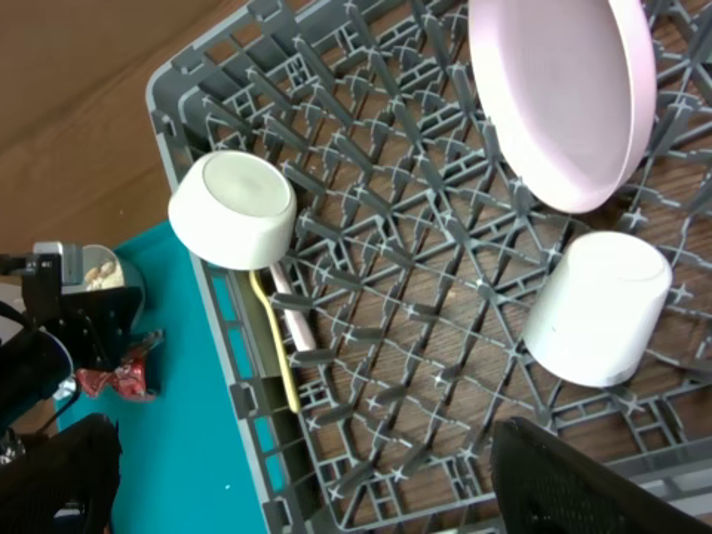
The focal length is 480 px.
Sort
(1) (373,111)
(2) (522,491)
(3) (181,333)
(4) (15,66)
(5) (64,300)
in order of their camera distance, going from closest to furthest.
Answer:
(2) (522,491) < (5) (64,300) < (1) (373,111) < (3) (181,333) < (4) (15,66)

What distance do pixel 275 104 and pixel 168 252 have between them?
21.3cm

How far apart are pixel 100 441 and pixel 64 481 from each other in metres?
0.013

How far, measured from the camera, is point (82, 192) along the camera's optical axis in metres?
0.626

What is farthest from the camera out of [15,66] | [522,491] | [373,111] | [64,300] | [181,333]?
[15,66]

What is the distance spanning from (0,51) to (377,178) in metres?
0.499

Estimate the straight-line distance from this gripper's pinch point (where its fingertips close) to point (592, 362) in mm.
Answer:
276

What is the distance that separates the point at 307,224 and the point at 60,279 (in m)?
0.228

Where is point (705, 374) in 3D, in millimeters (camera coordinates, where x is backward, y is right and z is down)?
(-350, 233, 72)

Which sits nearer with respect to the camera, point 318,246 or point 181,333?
point 318,246

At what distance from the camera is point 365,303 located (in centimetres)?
45.6

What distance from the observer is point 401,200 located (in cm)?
45.2

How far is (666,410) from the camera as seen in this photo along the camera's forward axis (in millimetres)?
363

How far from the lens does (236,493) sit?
47.7 centimetres

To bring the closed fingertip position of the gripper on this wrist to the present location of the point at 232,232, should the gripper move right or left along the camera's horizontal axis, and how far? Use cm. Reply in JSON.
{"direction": "left", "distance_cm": 9.3}

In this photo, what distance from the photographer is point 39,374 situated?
0.381 m

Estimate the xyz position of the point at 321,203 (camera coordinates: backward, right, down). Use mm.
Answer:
(-483, -36, -63)

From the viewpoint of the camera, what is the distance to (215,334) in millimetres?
398

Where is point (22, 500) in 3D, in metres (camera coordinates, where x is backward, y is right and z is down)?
(-0.060, -0.045, 0.032)

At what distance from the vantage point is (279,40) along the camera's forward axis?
0.485m

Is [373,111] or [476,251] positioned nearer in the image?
[476,251]

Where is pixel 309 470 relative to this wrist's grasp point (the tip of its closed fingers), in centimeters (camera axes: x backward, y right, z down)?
(-34.1, -3.3, 15.0)

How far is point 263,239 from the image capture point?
0.409 m

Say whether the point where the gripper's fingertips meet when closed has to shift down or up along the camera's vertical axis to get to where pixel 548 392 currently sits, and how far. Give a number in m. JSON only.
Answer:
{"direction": "down", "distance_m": 0.063}

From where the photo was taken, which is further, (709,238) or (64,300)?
(64,300)

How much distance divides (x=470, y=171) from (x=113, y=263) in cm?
39.8

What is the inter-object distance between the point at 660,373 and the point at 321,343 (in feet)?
0.879
